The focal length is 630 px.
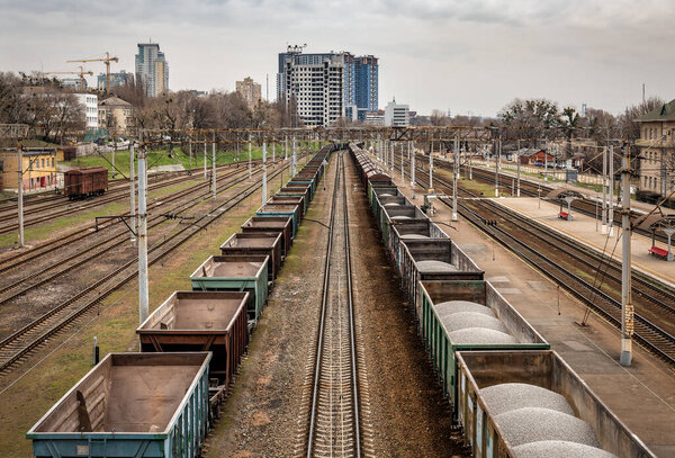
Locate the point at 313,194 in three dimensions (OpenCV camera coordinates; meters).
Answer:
(-2.50, -3.60, 65.56)

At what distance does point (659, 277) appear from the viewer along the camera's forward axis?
3203 centimetres

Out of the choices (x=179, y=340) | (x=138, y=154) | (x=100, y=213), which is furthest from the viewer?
(x=100, y=213)

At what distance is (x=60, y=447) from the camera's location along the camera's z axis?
10734 millimetres

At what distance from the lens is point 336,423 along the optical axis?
624 inches

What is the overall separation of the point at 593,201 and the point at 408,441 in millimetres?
56350

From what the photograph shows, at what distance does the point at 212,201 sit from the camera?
61.2 m

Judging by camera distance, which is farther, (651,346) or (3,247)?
(3,247)

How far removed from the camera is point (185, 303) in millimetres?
20125

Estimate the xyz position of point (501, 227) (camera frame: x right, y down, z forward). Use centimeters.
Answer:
(1266, -9, 4912)

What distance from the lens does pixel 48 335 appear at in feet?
73.5

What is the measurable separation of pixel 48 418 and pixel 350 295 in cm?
1757

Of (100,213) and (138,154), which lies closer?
(138,154)

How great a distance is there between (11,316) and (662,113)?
206 feet

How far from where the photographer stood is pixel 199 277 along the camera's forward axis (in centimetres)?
2244

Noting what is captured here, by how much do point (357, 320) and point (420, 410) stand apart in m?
8.34

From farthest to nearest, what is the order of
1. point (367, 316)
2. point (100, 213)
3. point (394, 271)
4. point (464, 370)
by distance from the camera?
point (100, 213)
point (394, 271)
point (367, 316)
point (464, 370)

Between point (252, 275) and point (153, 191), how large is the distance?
48.0 m

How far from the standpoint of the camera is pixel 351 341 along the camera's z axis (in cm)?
2189

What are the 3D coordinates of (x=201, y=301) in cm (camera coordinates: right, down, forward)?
(-432, 229, 2023)

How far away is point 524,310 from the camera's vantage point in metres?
26.4

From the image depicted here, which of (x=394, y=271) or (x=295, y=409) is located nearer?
(x=295, y=409)

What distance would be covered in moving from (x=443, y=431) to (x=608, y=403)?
209 inches
